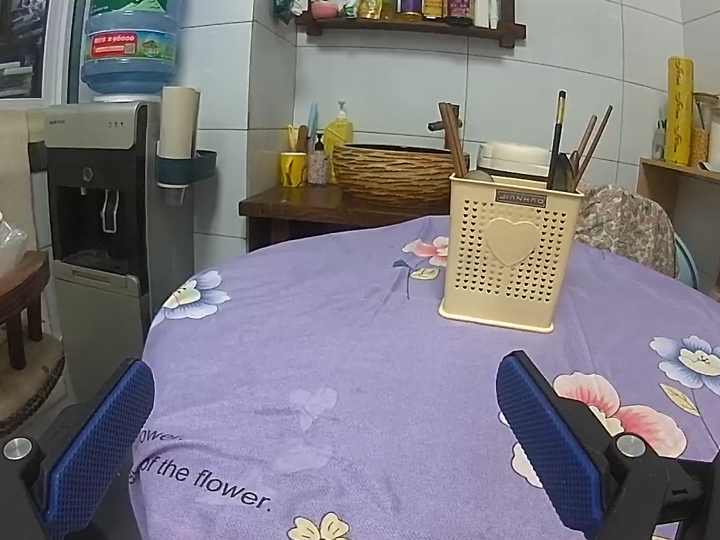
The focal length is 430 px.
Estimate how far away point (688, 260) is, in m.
0.95
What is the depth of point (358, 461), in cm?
24.6
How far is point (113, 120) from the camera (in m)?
0.85
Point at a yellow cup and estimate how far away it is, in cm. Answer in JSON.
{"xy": [291, 163], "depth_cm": 131.5}
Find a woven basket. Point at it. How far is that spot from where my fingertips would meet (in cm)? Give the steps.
Where the fingertips would meet: pixel (324, 347), depth ≈ 13.1 cm
Woven basket: pixel (407, 175), depth ≈ 101.6 cm
Ahead = object depth - fingertip depth = 101.6 - 13.1 = 88.5 cm
Right of the fingertips ≈ 19.8 cm
Down from the fingertips ≈ -18.0 cm
Total distance = √(ahead² + right² + down²) = √(88.5² + 19.8² + (-18.0)²) = 92.5 cm
